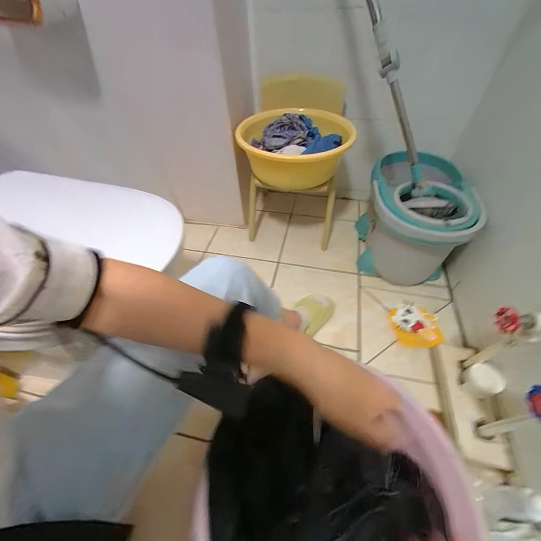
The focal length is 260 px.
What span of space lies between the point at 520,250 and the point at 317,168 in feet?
2.19

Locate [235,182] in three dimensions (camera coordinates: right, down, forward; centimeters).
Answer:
(-13.4, -34.0, 99.0)

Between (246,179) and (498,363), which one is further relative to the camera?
(246,179)

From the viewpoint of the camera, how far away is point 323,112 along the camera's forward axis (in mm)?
886

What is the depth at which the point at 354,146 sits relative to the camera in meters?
1.20

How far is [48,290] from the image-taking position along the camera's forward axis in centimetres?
19.4

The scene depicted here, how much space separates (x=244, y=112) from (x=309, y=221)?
532 mm

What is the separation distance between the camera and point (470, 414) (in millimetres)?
626

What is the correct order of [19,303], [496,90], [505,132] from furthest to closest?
1. [505,132]
2. [496,90]
3. [19,303]

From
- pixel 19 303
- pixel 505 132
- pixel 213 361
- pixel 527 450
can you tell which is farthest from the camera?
pixel 505 132

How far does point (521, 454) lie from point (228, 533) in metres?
0.68

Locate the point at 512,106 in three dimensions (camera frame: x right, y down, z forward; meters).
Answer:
(0.983, -0.667, 1.045)

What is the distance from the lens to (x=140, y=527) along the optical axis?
0.56 metres

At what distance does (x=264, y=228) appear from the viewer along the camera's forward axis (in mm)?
1171

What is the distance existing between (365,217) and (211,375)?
102.9 cm

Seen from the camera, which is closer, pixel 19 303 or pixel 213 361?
pixel 19 303

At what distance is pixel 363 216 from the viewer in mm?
1108

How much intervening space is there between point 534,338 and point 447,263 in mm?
469

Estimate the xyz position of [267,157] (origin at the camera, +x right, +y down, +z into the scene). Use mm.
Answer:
(-9, -320, 729)

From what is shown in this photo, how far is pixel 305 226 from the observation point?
1174 mm

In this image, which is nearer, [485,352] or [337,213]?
[485,352]

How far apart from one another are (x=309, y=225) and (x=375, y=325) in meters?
0.53

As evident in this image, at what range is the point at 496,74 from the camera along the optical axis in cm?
89.8
